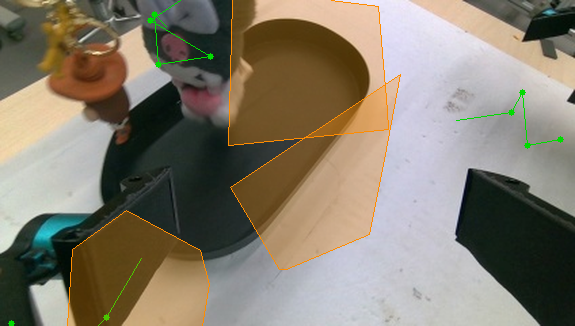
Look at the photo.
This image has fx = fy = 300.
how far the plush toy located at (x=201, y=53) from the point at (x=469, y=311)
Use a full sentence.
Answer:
A string stretched from the plush toy located at (x=201, y=53) to the point at (x=469, y=311) would measure 0.291 m.
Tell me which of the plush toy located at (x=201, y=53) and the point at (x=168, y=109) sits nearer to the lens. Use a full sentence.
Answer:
Looking at the plush toy located at (x=201, y=53) and the point at (x=168, y=109), the camera sits closer to the plush toy located at (x=201, y=53).
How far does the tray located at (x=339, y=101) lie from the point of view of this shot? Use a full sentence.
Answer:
Measured from the camera, the tray located at (x=339, y=101) is 0.332 m away.
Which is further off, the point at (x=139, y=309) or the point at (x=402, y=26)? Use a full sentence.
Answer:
Of the point at (x=139, y=309) and the point at (x=402, y=26), the one with the larger depth is the point at (x=402, y=26).
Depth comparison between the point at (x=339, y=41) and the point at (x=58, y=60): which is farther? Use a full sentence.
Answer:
In terms of distance to the camera, between the point at (x=339, y=41) and the point at (x=58, y=60) the larger belongs to the point at (x=339, y=41).
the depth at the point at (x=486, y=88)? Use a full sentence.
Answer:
The point at (x=486, y=88) sits 0.382 m from the camera.
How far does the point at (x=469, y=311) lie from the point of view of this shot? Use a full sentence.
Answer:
The point at (x=469, y=311) has a depth from the camera of 0.243 m.
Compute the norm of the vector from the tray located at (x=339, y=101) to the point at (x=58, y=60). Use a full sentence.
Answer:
A straight line from the tray located at (x=339, y=101) to the point at (x=58, y=60) would be 0.258 m long.
